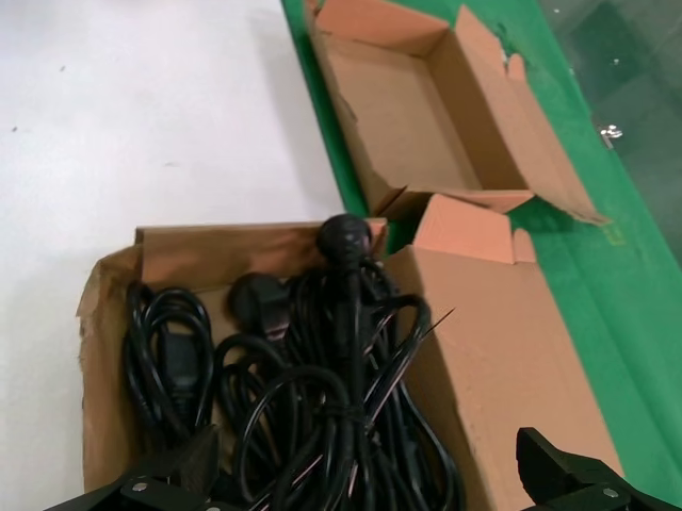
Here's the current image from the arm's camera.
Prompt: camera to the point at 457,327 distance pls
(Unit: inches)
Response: 12.6 inches or so.

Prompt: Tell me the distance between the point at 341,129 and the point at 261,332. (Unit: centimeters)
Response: Estimated: 22.4 centimeters.

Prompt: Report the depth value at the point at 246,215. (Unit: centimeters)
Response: I'd estimate 32.4 centimeters.

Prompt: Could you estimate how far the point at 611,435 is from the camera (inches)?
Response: The camera is 16.2 inches from the point at 611,435.

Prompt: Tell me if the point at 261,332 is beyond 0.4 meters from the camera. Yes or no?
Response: no

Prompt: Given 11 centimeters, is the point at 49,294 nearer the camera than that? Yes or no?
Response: no

